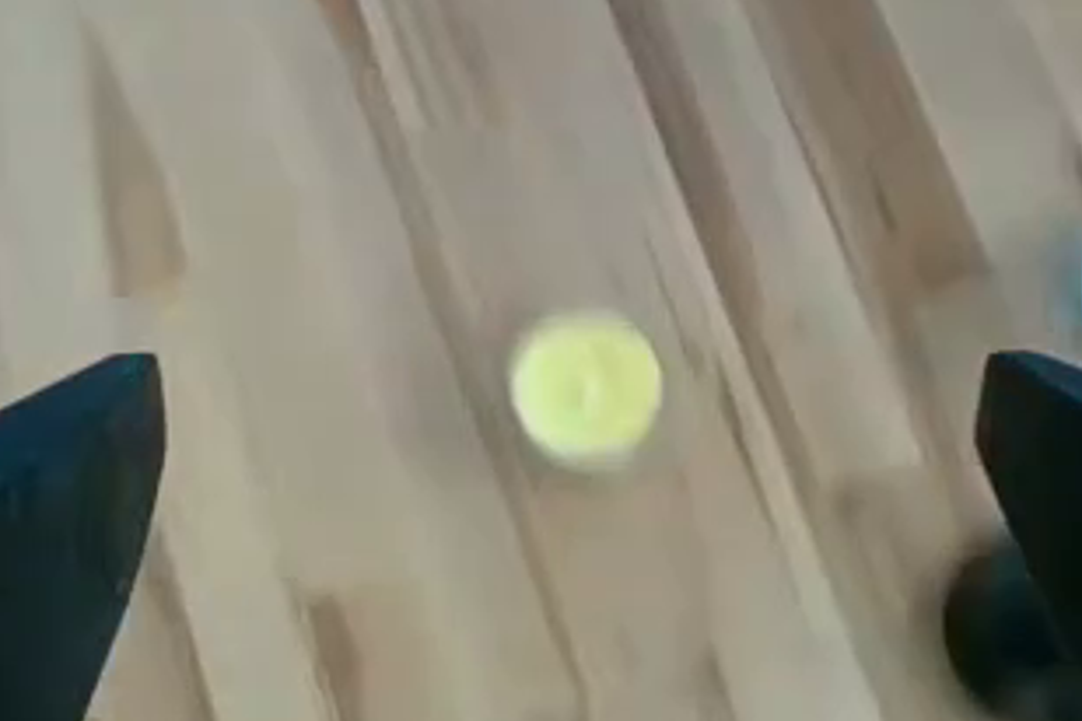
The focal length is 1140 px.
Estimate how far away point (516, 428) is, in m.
0.40
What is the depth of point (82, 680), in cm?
9.0
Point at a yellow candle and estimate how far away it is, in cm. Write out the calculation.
Position in the image: (579, 386)
Opposite edges: (586, 309), (586, 470)
Span in pixels = 470 − 309 = 161 px
Physical span ≈ 5.1 cm
Depth = focal length × physical span ÷ span in pixels = 1140 × 5.1 ÷ 161 = 36.1 cm
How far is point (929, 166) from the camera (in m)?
0.39
